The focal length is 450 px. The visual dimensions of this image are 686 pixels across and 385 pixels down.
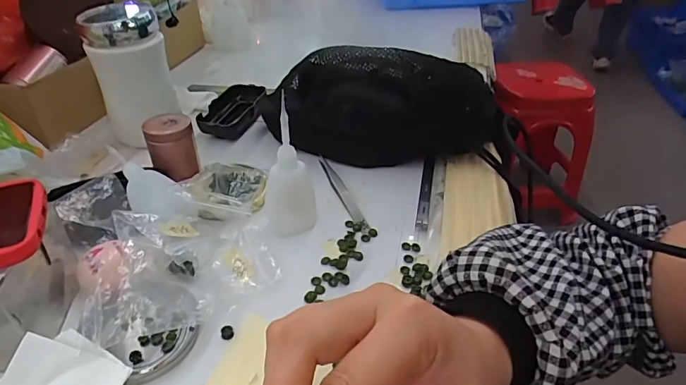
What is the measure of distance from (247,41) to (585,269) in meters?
0.699

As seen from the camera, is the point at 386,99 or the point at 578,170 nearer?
the point at 386,99

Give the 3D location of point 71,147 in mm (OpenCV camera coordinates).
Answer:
(-304, -50, 499)

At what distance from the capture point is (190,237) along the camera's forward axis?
0.354m

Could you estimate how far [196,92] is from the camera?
1.945ft

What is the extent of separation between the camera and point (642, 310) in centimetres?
30.0

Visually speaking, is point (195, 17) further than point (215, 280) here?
Yes

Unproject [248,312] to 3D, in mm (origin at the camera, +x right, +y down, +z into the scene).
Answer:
(-68, 86, 321)

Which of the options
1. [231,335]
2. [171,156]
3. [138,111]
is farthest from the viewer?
[138,111]

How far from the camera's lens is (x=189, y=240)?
351mm

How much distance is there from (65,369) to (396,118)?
1.127 ft

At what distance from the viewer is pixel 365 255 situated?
1.223 ft

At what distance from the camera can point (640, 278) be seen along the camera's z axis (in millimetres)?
303

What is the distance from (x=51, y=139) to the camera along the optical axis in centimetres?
50.3

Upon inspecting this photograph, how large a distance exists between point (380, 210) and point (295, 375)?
269 mm

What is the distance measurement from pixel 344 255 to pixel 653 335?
22.5 cm

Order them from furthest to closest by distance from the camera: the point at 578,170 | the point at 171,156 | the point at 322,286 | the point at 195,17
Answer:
the point at 578,170, the point at 195,17, the point at 171,156, the point at 322,286

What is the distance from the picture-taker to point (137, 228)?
1.042 feet

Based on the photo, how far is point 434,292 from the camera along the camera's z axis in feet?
0.899

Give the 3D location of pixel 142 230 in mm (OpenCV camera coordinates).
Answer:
(-143, 27, 319)

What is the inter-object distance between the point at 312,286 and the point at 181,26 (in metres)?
0.605

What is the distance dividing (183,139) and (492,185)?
0.309m

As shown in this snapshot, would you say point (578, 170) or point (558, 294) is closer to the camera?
point (558, 294)
